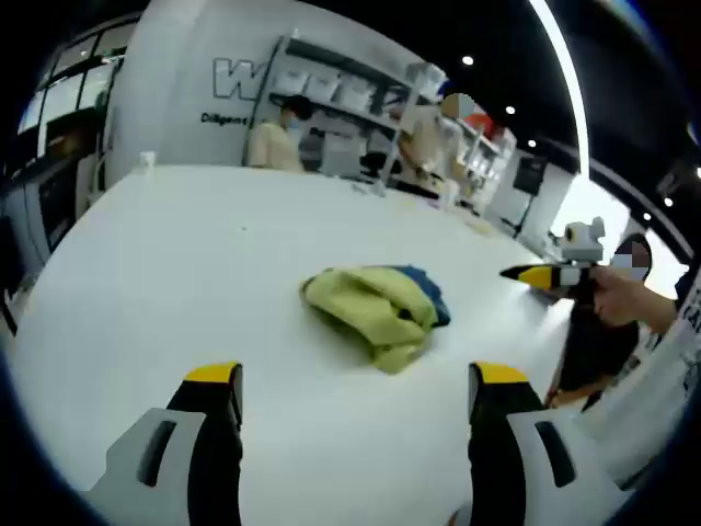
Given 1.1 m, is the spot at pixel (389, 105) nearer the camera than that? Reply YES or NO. NO
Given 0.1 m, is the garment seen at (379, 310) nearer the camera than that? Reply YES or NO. NO
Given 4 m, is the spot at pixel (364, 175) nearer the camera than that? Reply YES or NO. YES
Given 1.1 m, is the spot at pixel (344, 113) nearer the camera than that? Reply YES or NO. NO
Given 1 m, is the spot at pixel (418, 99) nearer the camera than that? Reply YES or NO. NO
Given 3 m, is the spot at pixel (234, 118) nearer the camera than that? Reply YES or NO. YES
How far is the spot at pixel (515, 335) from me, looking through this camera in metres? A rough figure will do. Close to 0.4 m.
